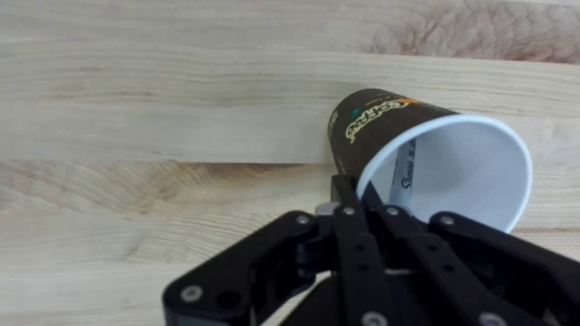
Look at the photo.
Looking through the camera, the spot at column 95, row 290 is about 275 mm away.
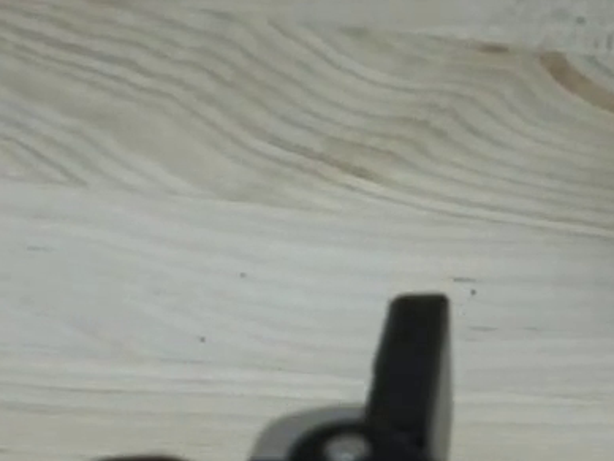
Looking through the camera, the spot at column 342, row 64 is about 252 mm away.
